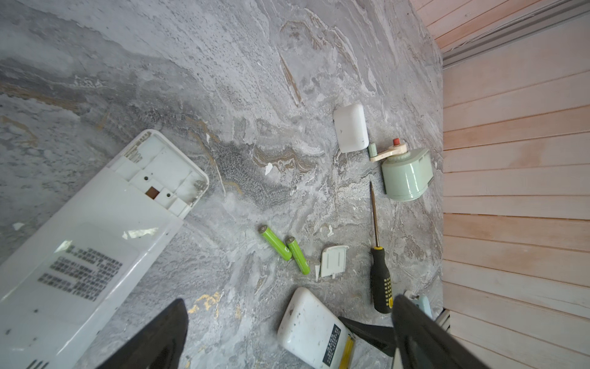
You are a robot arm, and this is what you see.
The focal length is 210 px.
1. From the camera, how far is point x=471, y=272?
59.9 centimetres.
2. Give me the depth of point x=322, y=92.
25.8 centimetres.
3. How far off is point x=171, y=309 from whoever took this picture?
8.5 centimetres.
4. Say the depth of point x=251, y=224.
19.3 centimetres.
